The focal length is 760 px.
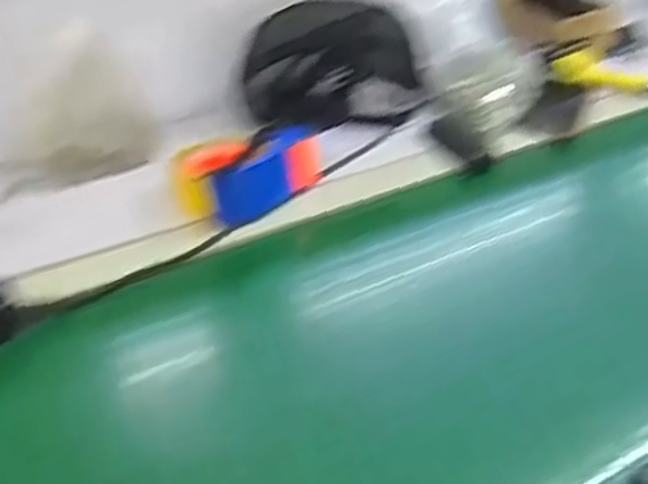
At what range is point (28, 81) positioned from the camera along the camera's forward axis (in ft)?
2.558

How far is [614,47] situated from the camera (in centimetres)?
119.6

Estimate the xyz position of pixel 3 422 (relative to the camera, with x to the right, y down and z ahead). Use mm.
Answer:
(-429, 242, 1008)

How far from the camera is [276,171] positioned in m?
0.818

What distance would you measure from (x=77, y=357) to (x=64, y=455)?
138mm

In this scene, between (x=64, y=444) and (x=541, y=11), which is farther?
(x=541, y=11)

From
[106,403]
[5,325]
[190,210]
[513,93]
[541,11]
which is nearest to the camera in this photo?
[5,325]

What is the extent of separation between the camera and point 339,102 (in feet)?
3.433

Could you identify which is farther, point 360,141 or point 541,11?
point 541,11

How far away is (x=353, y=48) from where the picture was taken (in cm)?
103.3

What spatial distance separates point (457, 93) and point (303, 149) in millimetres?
265

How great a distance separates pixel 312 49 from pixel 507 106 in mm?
267

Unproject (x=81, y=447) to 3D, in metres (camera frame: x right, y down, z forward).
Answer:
(-0.340, 0.289, 1.057)

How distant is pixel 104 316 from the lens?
3.435 ft

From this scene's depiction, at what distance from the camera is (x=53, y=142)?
0.829 meters

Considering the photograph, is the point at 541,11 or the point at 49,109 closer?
the point at 49,109

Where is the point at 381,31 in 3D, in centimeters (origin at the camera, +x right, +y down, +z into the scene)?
(7.7, -28.0, 100.4)

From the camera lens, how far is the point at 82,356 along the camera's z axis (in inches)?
41.36

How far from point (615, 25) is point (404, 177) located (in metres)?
0.503

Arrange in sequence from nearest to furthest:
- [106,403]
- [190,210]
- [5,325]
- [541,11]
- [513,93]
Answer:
1. [5,325]
2. [190,210]
3. [513,93]
4. [106,403]
5. [541,11]

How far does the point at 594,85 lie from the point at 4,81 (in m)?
0.799

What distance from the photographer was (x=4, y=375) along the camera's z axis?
1001 millimetres

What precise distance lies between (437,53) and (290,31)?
7.80 inches
